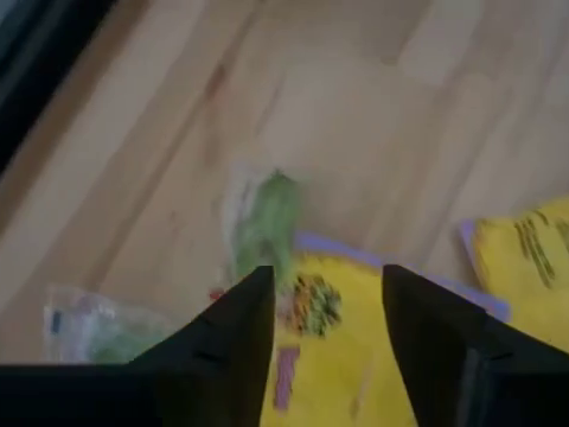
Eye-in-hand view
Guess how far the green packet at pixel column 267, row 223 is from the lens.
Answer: 15.0 cm
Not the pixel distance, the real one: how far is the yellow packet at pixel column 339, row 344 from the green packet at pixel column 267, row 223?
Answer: 5.2 cm
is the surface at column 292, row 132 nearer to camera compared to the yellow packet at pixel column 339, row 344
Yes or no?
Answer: no
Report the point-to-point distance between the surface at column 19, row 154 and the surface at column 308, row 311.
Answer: 14.7 cm
